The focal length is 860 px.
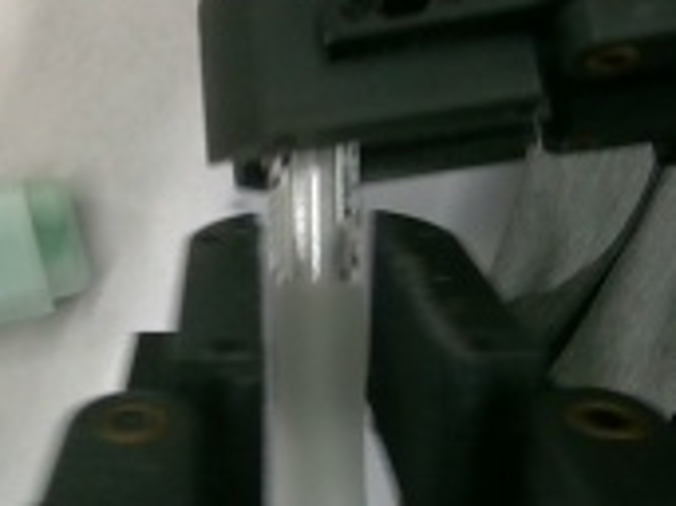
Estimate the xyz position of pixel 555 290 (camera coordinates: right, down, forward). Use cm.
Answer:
(7.9, 1.4, 32.6)

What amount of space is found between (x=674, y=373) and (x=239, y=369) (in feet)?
0.927

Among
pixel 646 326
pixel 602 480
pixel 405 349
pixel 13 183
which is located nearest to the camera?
pixel 602 480

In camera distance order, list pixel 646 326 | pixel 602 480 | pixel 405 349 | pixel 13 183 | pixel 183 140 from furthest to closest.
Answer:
pixel 646 326, pixel 183 140, pixel 13 183, pixel 405 349, pixel 602 480

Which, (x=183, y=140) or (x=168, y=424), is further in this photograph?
(x=183, y=140)

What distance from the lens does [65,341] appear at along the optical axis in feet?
0.506

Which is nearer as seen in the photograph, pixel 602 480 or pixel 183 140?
pixel 602 480

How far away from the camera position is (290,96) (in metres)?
0.085

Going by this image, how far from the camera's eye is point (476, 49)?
81mm

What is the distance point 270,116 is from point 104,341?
0.282ft

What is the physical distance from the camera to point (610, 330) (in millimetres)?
322

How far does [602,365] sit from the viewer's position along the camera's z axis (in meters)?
0.321

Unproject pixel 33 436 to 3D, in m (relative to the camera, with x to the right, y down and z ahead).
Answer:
(-0.056, 0.034, 0.152)

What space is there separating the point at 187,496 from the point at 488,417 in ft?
0.091

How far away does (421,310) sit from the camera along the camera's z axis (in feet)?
0.272

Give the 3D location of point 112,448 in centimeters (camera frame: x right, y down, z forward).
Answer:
(-1.7, 1.5, 6.3)

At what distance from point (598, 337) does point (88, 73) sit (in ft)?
0.742

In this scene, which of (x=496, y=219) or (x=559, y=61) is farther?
(x=496, y=219)

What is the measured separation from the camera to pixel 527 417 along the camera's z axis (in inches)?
2.86

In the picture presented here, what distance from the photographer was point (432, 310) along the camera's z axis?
0.082m

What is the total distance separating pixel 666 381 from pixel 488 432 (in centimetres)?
27.0

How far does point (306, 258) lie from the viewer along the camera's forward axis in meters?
0.087

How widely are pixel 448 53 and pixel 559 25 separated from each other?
11 mm
